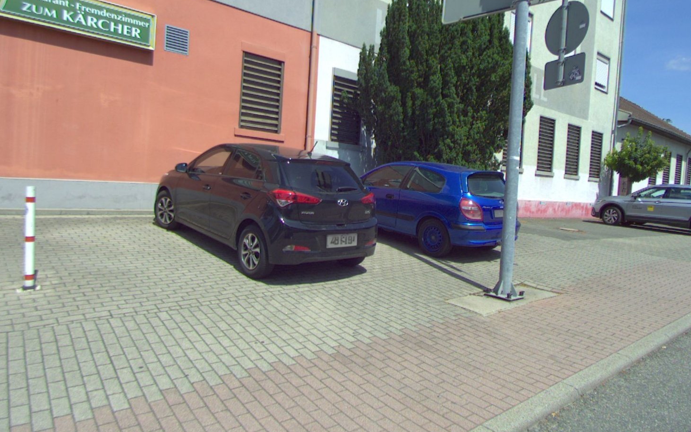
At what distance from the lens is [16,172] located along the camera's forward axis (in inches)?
278

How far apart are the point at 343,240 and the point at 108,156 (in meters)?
4.79

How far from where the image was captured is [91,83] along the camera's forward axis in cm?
760

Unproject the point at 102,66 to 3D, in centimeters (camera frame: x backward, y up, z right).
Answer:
(-770, 242, -409)

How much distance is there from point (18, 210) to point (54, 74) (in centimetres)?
210

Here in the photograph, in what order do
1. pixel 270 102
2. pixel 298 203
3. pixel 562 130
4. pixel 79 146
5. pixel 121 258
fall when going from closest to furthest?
pixel 298 203
pixel 121 258
pixel 79 146
pixel 270 102
pixel 562 130

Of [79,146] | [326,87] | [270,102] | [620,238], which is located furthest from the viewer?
[620,238]

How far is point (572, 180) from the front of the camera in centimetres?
1981

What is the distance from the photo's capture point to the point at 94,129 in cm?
771

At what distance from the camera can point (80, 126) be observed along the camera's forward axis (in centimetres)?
757

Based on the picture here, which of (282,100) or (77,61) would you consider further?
(282,100)

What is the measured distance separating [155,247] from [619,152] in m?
21.7

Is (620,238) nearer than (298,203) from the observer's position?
No

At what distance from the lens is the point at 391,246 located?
311 inches

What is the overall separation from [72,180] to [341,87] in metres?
6.28

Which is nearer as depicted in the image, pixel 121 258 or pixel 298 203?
pixel 298 203

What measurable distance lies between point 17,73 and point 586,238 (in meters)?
11.7

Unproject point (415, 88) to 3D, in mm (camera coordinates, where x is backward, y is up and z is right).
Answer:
(-9874, 2593, 1491)

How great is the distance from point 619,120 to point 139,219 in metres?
22.2

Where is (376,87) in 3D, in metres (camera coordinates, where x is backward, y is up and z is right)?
(-10.13, 2.69, 0.67)

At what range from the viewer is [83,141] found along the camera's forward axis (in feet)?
25.0

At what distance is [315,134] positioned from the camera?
10782mm

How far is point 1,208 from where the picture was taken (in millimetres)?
6785
